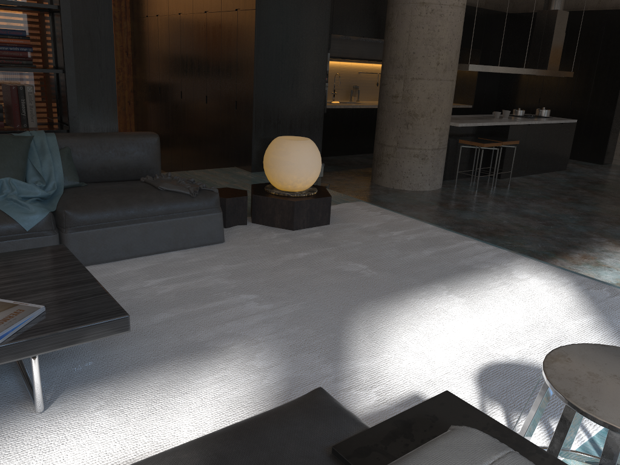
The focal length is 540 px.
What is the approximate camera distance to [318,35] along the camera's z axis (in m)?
6.13

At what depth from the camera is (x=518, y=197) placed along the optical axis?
7.76 metres

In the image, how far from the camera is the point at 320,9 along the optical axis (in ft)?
19.9

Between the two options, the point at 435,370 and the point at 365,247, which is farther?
the point at 365,247

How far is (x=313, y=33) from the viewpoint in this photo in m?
6.08

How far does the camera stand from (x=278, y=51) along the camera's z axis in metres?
5.87

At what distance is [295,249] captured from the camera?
3.65m

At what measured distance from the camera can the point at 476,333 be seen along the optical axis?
8.66 feet

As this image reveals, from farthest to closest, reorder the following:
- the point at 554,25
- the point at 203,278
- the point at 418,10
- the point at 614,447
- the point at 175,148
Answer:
the point at 554,25 → the point at 175,148 → the point at 418,10 → the point at 203,278 → the point at 614,447

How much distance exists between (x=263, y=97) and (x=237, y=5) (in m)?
1.02

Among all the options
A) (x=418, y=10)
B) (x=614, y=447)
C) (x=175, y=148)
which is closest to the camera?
(x=614, y=447)

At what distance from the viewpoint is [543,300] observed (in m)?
3.07

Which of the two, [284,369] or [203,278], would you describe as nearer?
[284,369]

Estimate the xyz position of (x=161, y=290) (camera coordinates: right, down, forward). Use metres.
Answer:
(-0.80, 0.31, 2.90)

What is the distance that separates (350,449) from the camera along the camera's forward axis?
122 centimetres

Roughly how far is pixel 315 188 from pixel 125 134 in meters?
1.50

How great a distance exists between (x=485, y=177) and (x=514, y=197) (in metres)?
1.42

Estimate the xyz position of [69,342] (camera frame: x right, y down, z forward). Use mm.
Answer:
(-821, 377, 1832)

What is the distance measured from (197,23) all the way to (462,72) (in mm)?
7765

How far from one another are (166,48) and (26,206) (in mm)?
5068

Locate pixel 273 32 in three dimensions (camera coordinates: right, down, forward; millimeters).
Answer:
(-388, -2153, 5776)

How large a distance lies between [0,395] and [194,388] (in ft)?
2.25

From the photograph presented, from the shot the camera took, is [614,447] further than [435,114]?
No
